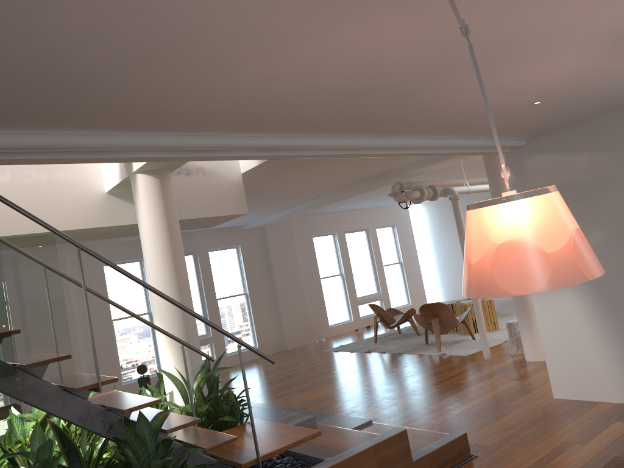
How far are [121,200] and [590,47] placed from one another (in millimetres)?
3960

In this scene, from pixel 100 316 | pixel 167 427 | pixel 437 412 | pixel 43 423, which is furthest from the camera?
pixel 100 316

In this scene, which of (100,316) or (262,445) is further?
(100,316)

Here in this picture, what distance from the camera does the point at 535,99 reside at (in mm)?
3474

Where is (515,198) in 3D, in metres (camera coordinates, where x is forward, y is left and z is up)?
(1.32, -0.50, 0.09)

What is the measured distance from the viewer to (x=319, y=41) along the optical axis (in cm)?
198

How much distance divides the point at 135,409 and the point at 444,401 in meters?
3.57

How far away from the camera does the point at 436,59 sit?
94.1 inches

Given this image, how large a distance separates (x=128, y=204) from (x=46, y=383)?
8.30 feet

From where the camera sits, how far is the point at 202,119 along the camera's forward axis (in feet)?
8.60

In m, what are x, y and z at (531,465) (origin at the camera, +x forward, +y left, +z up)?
(3.58, -1.46, -1.53)

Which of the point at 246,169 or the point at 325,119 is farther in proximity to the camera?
the point at 246,169

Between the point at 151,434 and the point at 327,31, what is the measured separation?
211 centimetres

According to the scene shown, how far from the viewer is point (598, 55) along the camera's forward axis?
2.79m

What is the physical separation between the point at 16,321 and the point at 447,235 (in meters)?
11.4

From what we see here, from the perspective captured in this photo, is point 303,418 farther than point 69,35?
Yes

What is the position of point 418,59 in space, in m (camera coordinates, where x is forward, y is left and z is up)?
(2.35, -0.47, 0.76)

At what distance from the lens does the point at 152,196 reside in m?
4.34

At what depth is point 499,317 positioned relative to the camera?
1038 cm

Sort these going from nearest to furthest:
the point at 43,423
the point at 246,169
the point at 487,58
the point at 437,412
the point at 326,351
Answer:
the point at 487,58 < the point at 43,423 < the point at 437,412 < the point at 246,169 < the point at 326,351

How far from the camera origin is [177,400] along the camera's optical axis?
4.23 m

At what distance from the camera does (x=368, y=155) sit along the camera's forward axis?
3.89 meters

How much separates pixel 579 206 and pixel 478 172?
6.00 meters
